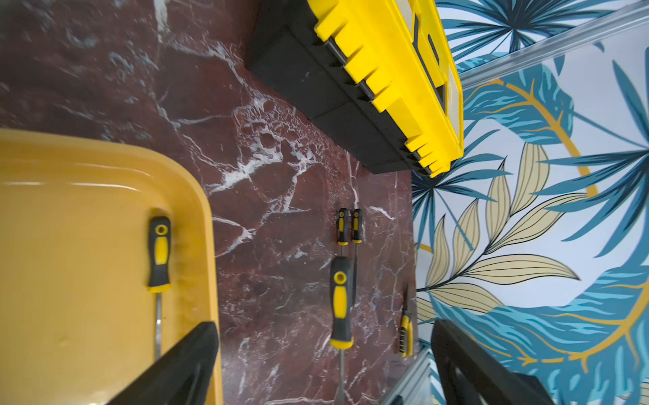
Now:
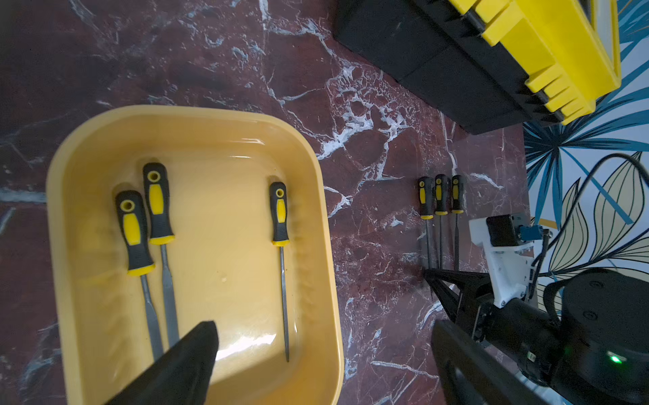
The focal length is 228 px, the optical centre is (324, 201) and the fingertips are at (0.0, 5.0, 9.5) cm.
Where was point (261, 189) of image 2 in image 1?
[140, 224]
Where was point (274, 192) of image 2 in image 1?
[155, 229]
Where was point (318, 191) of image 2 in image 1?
[205, 229]
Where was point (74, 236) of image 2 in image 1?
out of view
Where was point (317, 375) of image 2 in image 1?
out of view
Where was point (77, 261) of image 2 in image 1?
out of view
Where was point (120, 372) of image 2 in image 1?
out of view
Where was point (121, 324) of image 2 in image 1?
out of view
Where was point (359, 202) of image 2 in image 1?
[263, 235]
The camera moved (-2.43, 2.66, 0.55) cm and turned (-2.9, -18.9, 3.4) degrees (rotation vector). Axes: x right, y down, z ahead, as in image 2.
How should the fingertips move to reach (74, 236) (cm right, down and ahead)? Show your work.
Same point in image 1: out of view, so can't triangulate
Depth by eye ≈ 12.8 cm
Right of the camera = (x - centre x) × depth / focal length = (74 - 324) × 12.8 / 228 = -14.0 cm
Down from the camera = (y - centre y) × depth / focal length = (236 - 201) × 12.8 / 228 = 2.0 cm
Offset = (right, down, depth) - fingertips = (-14.0, 2.0, 12.8) - (0.0, 5.0, 9.5) = (-14.0, -3.0, 3.3) cm
If I closed now, would that point be between the fingertips? no
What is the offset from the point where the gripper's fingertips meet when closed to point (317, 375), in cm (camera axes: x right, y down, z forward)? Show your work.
Same point in image 1: out of view, so can't triangulate
Depth by eye ≈ 21.0 cm
Right of the camera ≈ -0.6 cm
Down from the camera ≈ 15.1 cm
Offset = (right, down, depth) - fingertips = (-0.6, 15.1, 21.0) - (0.0, 5.0, 9.5) = (-0.6, 10.1, 11.5) cm
If I closed now, would that point be between the fingertips? no
